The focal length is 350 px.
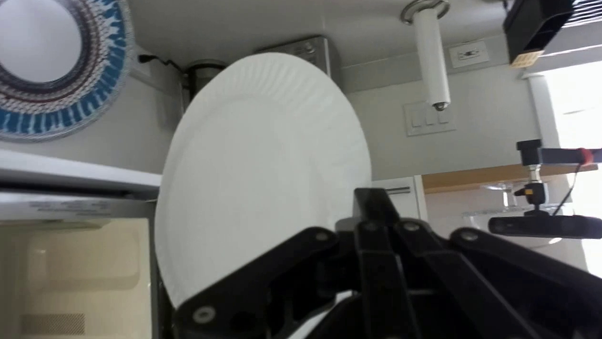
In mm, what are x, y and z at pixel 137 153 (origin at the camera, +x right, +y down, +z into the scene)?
(-475, -47, 1022)

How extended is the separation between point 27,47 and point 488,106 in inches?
49.67

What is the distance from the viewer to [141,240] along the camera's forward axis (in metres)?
0.573

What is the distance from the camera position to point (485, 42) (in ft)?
3.905

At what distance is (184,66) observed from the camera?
120.6 centimetres

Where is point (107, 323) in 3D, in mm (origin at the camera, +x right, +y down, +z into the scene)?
(-316, 252, 573)

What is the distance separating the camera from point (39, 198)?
1.359ft

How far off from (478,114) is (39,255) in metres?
1.254

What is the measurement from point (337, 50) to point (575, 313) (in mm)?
1205

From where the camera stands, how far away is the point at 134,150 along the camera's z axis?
1.007 m

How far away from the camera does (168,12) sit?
3.024 ft

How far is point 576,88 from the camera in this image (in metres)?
1.117

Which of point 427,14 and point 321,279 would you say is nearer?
point 321,279

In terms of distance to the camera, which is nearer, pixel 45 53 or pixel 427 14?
pixel 45 53

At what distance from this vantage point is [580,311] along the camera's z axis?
0.091 metres

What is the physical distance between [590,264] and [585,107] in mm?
486

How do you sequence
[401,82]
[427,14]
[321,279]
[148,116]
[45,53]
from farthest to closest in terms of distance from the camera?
[401,82] → [148,116] → [427,14] → [45,53] → [321,279]

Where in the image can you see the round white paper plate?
(263,159)
